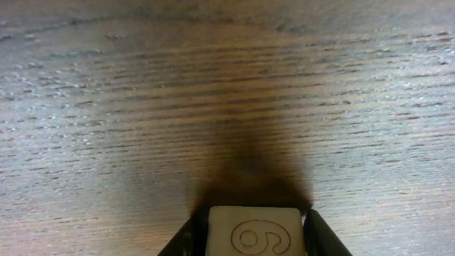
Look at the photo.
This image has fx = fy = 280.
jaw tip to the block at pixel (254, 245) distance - 0.02m
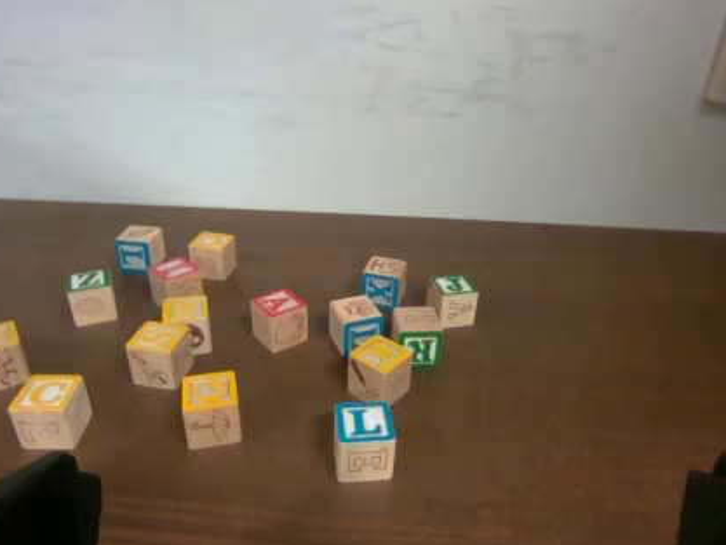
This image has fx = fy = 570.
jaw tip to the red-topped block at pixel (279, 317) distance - 0.31m
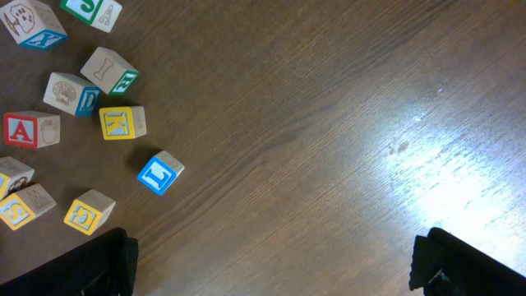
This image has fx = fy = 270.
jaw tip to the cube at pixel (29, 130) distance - 0.28m
